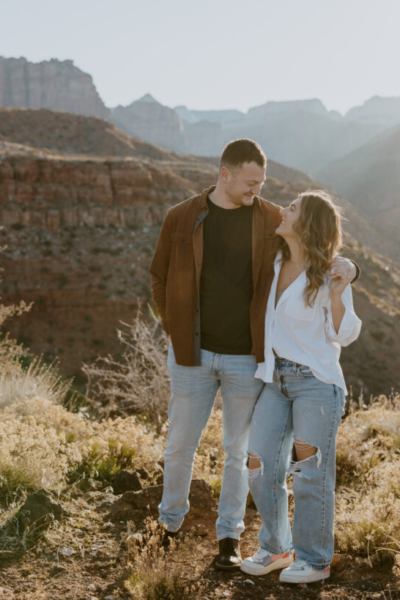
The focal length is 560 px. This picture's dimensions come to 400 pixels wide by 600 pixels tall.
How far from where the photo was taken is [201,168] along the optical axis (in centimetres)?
4107

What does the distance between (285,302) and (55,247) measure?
25376 mm

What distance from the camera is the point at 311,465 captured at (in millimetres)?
2838

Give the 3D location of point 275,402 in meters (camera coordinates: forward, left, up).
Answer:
(2.91, -0.39, -0.53)

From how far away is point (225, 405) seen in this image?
10.5 feet

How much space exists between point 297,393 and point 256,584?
3.37 ft

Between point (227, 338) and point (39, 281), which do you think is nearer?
point (227, 338)

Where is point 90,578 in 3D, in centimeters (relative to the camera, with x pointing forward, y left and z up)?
(300, 57, -146)

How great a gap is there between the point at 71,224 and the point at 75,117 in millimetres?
27513

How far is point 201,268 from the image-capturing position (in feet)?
10.3

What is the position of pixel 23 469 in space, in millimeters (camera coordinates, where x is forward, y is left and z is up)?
(3863, 1198, -1145)

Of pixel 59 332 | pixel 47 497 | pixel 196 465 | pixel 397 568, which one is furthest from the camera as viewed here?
pixel 59 332

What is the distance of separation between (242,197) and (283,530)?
181 cm

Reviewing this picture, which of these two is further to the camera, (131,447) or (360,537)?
(131,447)

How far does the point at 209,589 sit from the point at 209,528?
76 cm

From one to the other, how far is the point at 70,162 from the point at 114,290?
31.0 ft

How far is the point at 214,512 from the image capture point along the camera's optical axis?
382 centimetres

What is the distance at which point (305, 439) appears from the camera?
9.18 feet

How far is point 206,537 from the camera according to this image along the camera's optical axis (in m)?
3.54

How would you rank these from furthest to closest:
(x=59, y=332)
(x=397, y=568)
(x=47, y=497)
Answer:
(x=59, y=332) → (x=47, y=497) → (x=397, y=568)

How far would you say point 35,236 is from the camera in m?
27.3

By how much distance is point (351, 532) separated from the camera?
10.6 ft

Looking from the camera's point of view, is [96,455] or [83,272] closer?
[96,455]
